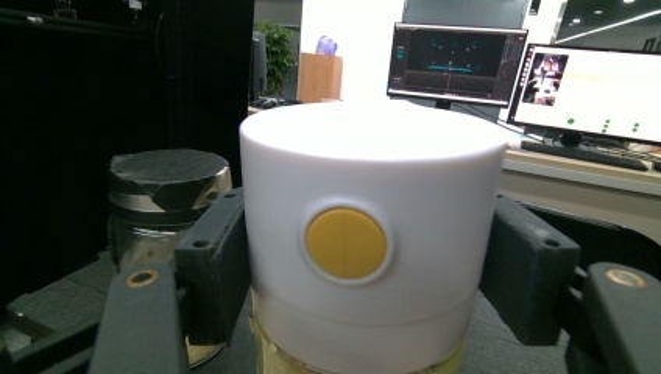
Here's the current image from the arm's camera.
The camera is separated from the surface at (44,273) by 4.1 feet.
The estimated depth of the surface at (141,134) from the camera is 4.7 feet.
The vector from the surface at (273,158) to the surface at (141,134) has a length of 5.2 feet.
